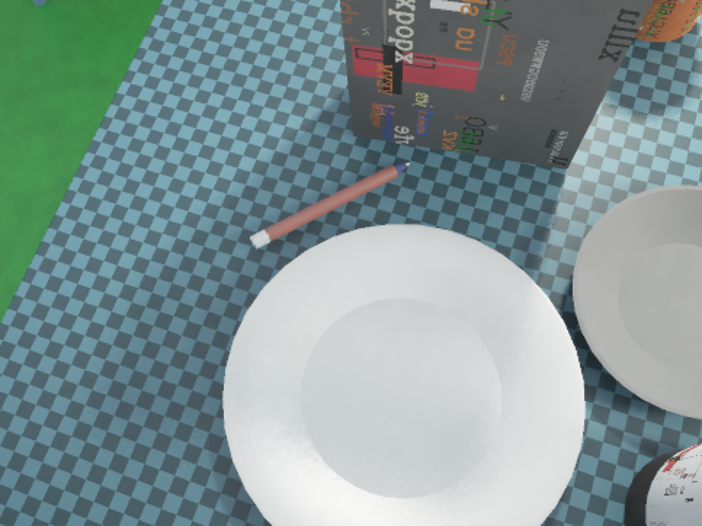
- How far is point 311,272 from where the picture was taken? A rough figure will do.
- 49 centimeters
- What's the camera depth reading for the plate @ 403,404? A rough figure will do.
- 47 centimeters
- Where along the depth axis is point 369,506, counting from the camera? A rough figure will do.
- 44 centimeters
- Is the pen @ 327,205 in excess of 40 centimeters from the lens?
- Yes
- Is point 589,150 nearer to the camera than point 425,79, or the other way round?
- Point 425,79
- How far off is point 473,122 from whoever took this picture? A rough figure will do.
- 49 centimeters
